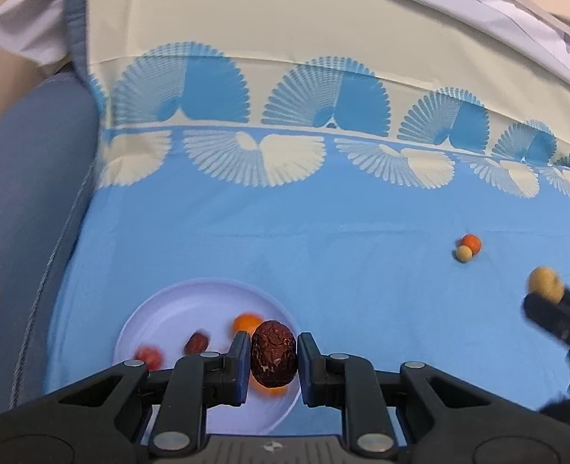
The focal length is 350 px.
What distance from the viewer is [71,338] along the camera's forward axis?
32.7 cm

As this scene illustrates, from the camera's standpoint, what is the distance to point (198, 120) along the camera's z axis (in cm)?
62.9

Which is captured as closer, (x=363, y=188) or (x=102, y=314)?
(x=102, y=314)

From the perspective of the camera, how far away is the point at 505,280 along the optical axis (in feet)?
1.579

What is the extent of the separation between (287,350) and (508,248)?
57.4 centimetres

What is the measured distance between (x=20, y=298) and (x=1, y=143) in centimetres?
23.9

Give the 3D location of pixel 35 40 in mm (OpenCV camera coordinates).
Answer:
(-489, -394, 474)

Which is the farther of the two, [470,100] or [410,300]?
[470,100]

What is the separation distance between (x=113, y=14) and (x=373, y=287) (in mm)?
650

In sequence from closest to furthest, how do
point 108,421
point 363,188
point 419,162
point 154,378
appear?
point 108,421 → point 154,378 → point 363,188 → point 419,162

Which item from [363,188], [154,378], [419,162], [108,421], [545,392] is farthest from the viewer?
[419,162]

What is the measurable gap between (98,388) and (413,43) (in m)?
0.769

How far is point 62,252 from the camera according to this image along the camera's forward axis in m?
0.401

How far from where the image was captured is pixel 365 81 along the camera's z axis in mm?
653

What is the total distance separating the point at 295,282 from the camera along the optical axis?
0.444 m

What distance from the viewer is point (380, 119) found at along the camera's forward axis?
0.703 metres

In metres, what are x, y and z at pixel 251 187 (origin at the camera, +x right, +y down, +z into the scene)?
(-0.056, -0.075, 0.578)

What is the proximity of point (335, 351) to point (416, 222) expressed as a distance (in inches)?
11.35

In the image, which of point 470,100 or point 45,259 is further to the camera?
point 470,100

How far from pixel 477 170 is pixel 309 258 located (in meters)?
0.511

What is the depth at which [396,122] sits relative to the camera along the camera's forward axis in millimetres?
713

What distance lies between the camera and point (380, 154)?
695mm

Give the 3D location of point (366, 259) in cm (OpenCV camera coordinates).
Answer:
(11.7, 3.8, 48.7)
